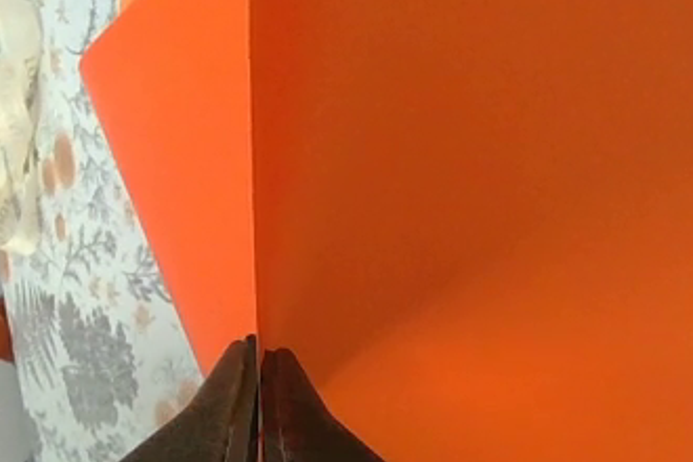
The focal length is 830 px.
(1) How big is the sideways gap from the hand to the floral cloth at (108,370), and which way?
Solution: 11.0 cm left
(2) How far away does the floral cloth at (108,370) sit from the point where this was shot?
Solution: 56.7 cm
